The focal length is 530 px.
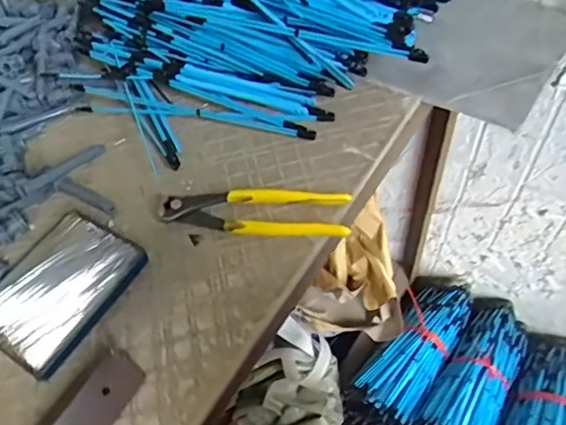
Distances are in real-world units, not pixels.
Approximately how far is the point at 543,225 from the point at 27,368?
0.738 metres

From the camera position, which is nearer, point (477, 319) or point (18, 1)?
point (18, 1)

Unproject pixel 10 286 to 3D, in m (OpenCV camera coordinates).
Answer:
(-0.229, 0.062, 0.438)

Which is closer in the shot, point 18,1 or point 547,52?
point 547,52

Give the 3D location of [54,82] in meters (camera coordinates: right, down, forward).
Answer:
(-0.248, -0.141, 0.567)

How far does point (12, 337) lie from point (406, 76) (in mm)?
439

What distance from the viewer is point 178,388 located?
387 mm

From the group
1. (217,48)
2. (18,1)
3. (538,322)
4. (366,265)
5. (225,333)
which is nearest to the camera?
(225,333)

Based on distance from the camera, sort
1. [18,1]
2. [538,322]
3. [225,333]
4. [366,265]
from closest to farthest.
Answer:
[225,333]
[18,1]
[366,265]
[538,322]

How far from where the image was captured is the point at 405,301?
3.612 feet

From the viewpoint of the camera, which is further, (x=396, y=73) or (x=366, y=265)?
(x=366, y=265)

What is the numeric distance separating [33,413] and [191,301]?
0.139 m

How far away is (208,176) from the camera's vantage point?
1.657 feet

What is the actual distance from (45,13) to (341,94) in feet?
1.231

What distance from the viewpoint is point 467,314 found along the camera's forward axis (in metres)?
1.006

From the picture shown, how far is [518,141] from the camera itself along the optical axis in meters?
0.743

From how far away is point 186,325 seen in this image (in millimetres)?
415

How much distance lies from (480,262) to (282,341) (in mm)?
391

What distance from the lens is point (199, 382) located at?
1.277 ft

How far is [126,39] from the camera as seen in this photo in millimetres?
583

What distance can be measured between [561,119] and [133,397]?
1.964ft

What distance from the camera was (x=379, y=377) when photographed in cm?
93.3

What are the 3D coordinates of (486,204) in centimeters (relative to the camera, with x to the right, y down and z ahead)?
(32.7, -1.4, 86.5)
